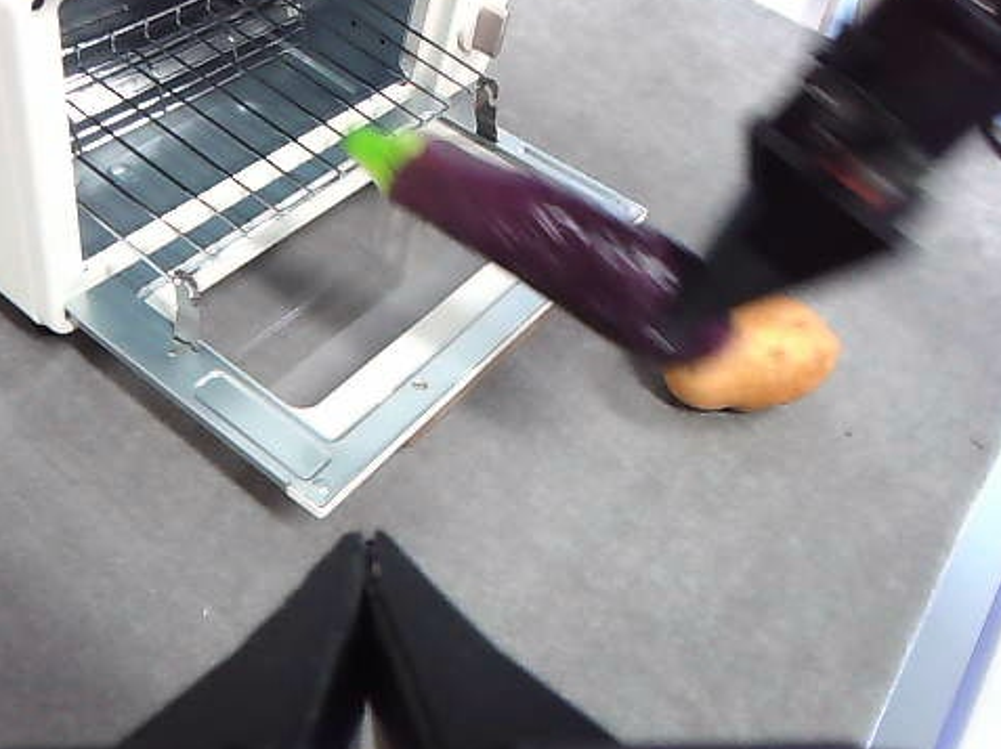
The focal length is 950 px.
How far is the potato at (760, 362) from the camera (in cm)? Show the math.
Actual span ~ 7.8 cm
Opposite edges: (703, 410), (818, 315)
Apparent span = sqrt((818 - 703)**2 + (410 - 315)**2) = 149 px
Distance = focal length * actual span / apparent span = 950 * 7.8 / 149 = 49.7 cm
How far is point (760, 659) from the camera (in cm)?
43.1
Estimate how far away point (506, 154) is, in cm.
57.4
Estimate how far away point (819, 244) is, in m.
0.32
